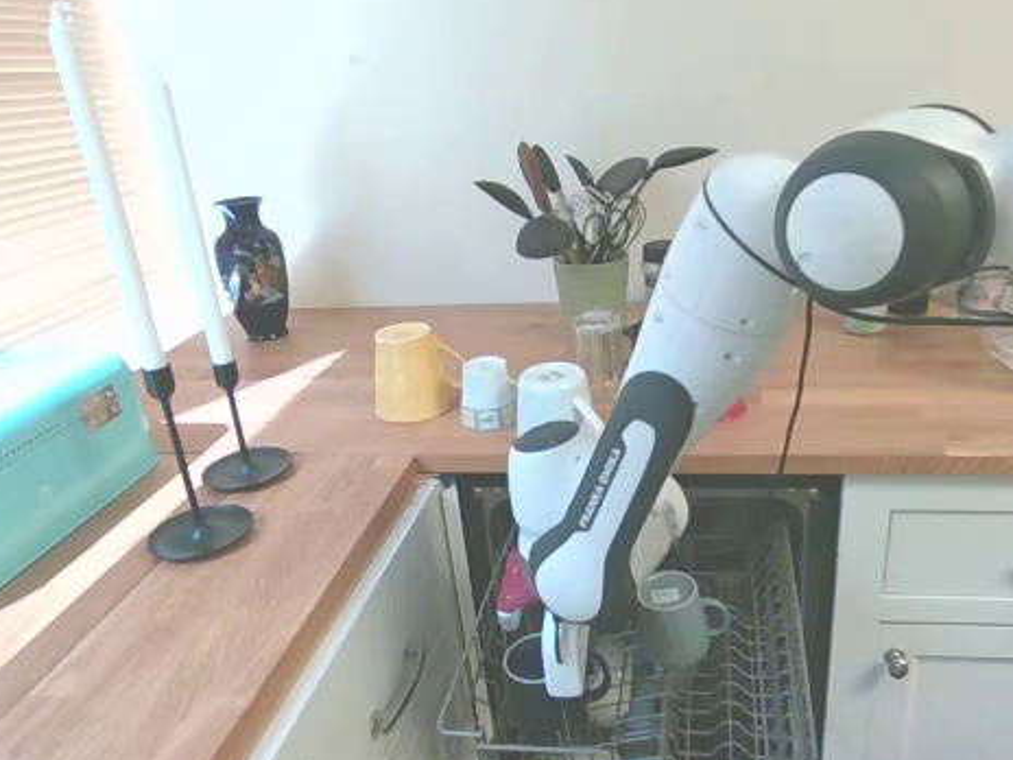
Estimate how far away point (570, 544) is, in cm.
73.0
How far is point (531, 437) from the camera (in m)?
0.846
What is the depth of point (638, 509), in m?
0.694
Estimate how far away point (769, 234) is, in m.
0.607
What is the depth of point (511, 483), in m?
0.843
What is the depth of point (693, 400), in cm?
65.7
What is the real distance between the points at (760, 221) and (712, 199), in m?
0.043
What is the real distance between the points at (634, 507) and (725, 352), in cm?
14.4
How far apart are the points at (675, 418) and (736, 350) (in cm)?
6.9
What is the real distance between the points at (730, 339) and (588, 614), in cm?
26.8
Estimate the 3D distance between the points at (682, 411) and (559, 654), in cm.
31.5
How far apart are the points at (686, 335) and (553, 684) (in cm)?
39.9
